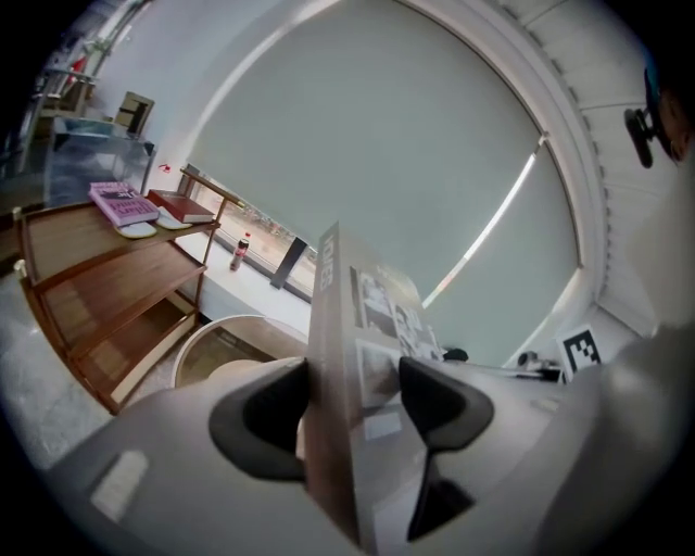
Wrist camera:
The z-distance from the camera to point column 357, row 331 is 9.5cm.
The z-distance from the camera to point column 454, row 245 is 87.4cm.
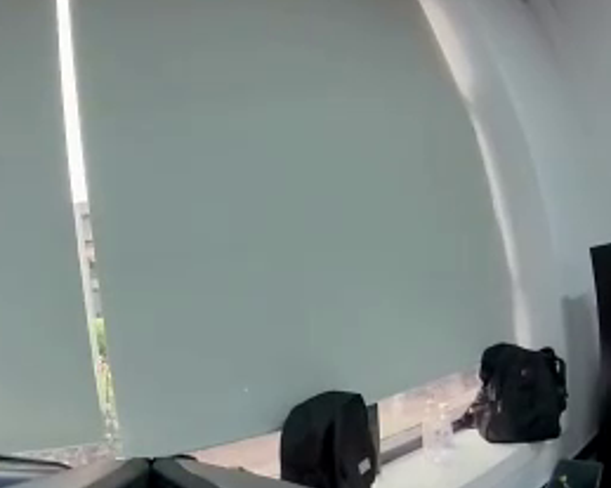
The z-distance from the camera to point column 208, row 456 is 97.5cm.
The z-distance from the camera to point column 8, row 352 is 65.1cm.
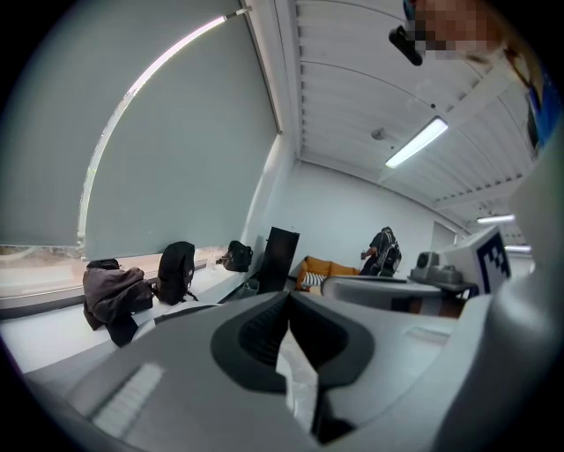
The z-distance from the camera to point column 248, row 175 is 158.7cm.
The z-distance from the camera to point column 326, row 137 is 219.8cm.
